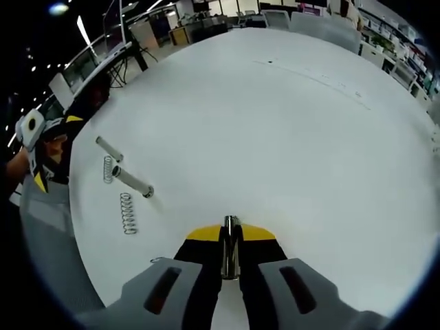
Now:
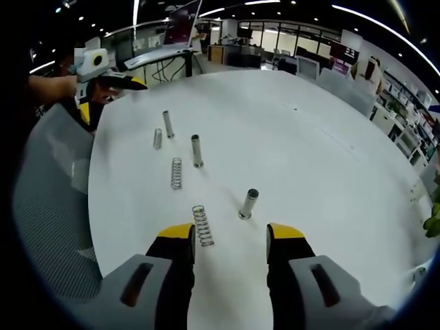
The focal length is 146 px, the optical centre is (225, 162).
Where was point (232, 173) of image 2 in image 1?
[192, 195]
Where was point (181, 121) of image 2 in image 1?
[132, 132]
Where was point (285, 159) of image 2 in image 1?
[272, 142]
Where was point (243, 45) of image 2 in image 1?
[203, 19]
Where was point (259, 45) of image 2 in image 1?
[220, 13]
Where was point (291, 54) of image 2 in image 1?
[256, 12]
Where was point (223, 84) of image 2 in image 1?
[179, 64]
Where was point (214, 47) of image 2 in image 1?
[175, 30]
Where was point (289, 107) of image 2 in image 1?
[264, 62]
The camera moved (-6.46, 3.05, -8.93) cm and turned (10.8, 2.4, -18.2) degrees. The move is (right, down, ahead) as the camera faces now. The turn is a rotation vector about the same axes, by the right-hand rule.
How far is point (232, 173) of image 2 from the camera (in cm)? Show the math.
Match in image 1: (192, 195)
Lens distortion: small
With the camera's turn undone = (192, 195) rotated by (-10.8, -2.4, 18.2) degrees = (170, 212)
Parallax in x = 170 − 232 = -62 px
Pixels from centre = 170 − 225 = -55 px
Depth = (focal length × move right − pixels from centre × move ahead) ÷ parallax = (146 × (-6.46) − (-55) × (-8.93)) ÷ (-62) = (-943.16 − 491.15) ÷ (-62) = -1434.31 ÷ (-62) = 23.1 cm
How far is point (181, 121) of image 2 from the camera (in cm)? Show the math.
Match in image 1: (132, 132)
Lens distortion: too large to triangulate
Depth by eye ≈ 32.8 cm
